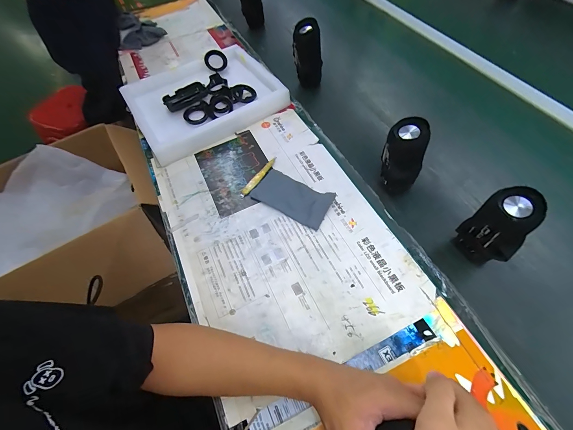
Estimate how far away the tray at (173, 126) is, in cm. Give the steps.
Edges: (139, 128), (269, 71)
Actual span across the view ≈ 36.6 cm
Span in pixels = √((269 − 139)² + (128 − 71)²) = 142 px
Focal length ≈ 280 px
Depth = focal length × actual span / span in pixels = 280 × 36.6 / 142 = 72.2 cm
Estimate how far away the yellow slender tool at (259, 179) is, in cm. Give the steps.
Edges: (275, 158), (240, 196)
Actual span across the view ≈ 10.9 cm
Span in pixels = √((275 − 240)² + (196 − 158)²) = 52 px
Depth = focal length × actual span / span in pixels = 280 × 10.9 / 52 = 58.7 cm
